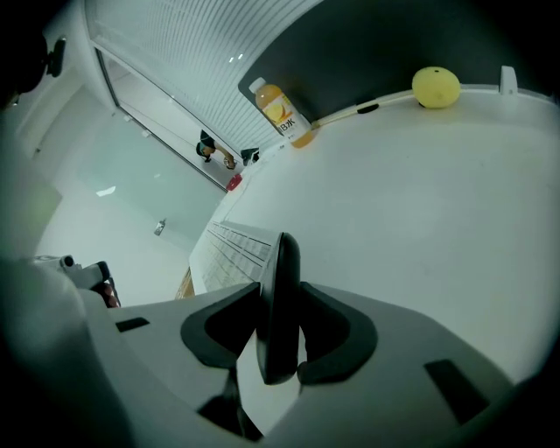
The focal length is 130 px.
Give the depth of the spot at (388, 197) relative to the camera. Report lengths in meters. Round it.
0.12 meters
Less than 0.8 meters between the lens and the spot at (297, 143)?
yes
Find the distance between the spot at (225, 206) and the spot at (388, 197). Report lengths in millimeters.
520 millimeters
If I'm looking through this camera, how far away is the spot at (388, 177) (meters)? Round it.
0.13 meters
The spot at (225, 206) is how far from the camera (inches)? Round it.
20 inches
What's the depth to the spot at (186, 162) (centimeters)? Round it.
120 centimeters
